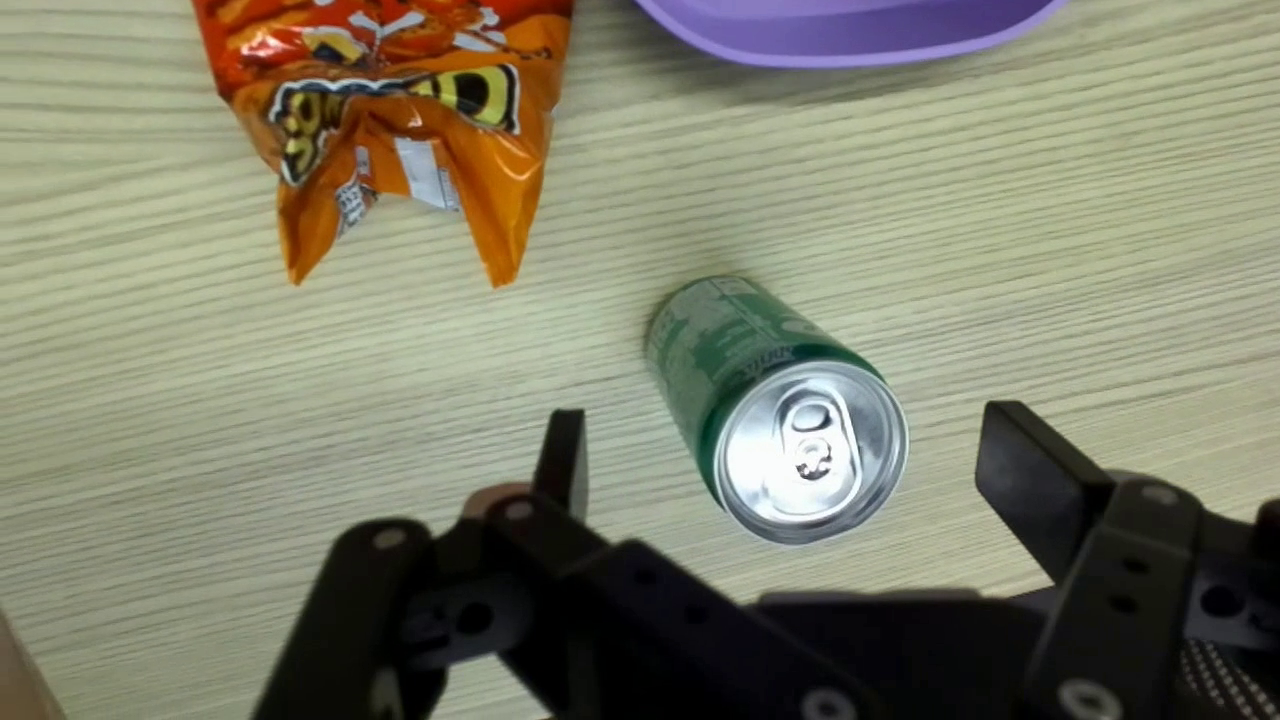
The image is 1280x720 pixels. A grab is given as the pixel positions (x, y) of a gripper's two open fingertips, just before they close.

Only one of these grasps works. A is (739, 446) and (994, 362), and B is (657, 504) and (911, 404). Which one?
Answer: B

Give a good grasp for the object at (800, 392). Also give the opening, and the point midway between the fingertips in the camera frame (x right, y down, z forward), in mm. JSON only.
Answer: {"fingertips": [[676, 492], [876, 327]], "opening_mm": 77, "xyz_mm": [39, 18, 219]}

